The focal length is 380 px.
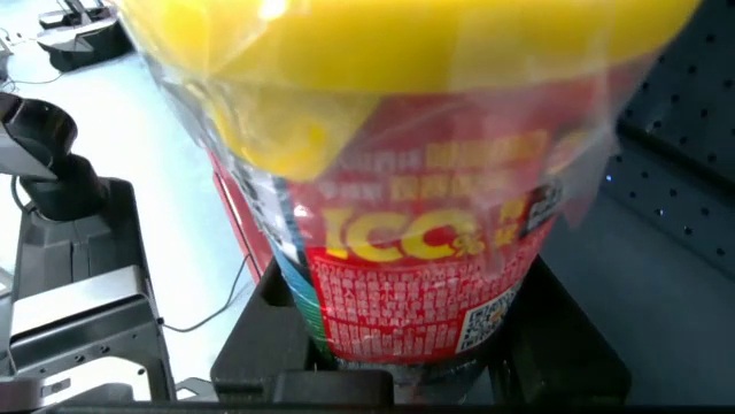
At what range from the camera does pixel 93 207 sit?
0.553 metres

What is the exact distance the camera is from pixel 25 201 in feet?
1.789

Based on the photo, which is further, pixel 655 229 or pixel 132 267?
pixel 132 267

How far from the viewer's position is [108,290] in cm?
48.4

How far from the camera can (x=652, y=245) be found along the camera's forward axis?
34.0 cm

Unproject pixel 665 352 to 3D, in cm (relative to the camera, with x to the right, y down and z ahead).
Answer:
(23.8, 11.6, 29.5)

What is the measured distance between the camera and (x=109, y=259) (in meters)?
0.516

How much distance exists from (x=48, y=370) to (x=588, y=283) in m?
0.586

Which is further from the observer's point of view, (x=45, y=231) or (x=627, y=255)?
(x=45, y=231)

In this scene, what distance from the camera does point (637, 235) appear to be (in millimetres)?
347

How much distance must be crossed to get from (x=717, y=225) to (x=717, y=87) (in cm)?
11.0

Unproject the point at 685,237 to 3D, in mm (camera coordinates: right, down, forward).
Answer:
(278, 27, 324)

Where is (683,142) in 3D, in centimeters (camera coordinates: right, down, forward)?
(27.2, -5.5, 31.8)

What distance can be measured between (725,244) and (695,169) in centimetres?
6.4

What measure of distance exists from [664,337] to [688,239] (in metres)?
0.088

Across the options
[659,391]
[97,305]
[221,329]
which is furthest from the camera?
[221,329]

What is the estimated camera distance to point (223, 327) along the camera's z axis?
116.9cm

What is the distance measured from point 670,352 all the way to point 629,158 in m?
0.171

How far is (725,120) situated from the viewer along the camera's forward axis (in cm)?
28.1

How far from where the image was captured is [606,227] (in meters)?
0.357

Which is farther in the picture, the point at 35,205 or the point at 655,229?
the point at 35,205

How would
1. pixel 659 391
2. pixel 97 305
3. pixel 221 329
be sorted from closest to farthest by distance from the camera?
pixel 659 391
pixel 97 305
pixel 221 329

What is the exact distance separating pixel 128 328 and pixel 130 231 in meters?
0.149
